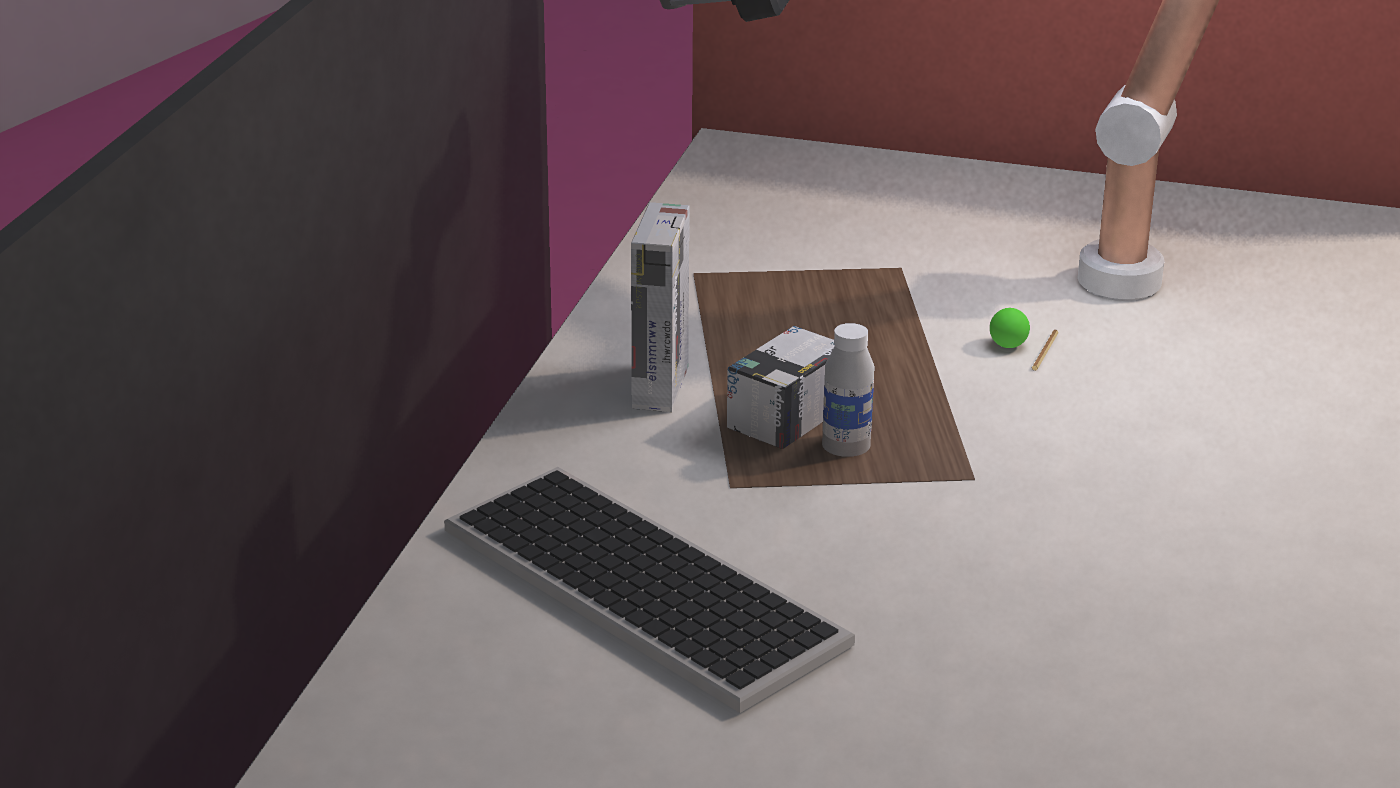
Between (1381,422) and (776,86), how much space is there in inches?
34.30

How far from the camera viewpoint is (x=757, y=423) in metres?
2.150

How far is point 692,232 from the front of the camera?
2.550 meters

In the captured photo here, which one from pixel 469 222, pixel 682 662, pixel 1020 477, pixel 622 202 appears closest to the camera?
pixel 682 662

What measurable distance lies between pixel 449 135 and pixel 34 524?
88.8cm

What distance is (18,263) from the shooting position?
5.607ft

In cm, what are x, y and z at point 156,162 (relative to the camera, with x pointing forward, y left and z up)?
(189.7, 44.0, 18.7)

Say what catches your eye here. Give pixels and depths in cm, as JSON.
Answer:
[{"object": "ball", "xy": [1009, 327], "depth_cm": 229.8}, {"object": "box", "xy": [660, 306], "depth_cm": 215.1}]

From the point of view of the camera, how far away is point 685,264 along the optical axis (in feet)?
7.232

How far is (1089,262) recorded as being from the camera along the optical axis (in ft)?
7.931

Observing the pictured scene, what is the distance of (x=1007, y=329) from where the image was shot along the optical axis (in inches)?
90.47

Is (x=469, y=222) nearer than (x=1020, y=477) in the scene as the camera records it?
No

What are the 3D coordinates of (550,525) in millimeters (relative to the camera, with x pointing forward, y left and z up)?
(1998, 127, -112)

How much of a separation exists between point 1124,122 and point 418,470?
33.85 inches

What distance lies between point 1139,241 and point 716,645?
790 mm

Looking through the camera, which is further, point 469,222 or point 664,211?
point 469,222

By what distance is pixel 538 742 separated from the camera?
1764 mm

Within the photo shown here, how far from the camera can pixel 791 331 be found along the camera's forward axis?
2.207 meters
